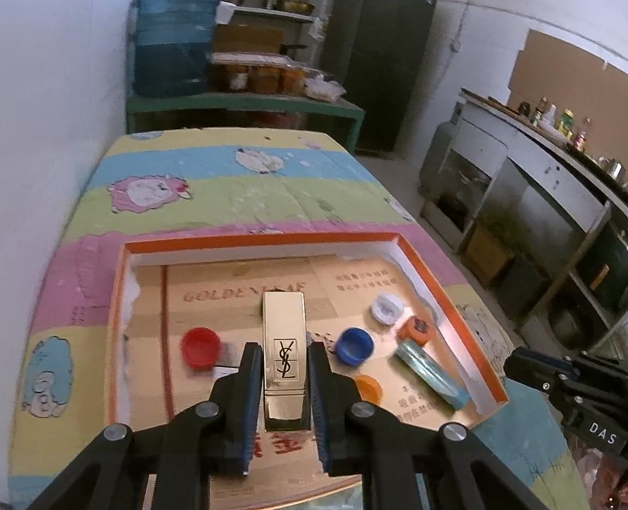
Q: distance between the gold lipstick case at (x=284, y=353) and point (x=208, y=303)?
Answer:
0.151 metres
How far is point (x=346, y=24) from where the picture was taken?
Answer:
1.566 metres
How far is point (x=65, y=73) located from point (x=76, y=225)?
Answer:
0.220 metres
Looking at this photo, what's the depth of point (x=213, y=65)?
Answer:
0.802 metres
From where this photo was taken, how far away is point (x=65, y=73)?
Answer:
0.243 metres
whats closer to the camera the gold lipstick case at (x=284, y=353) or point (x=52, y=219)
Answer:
the gold lipstick case at (x=284, y=353)
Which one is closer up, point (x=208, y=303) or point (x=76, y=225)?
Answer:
point (x=208, y=303)
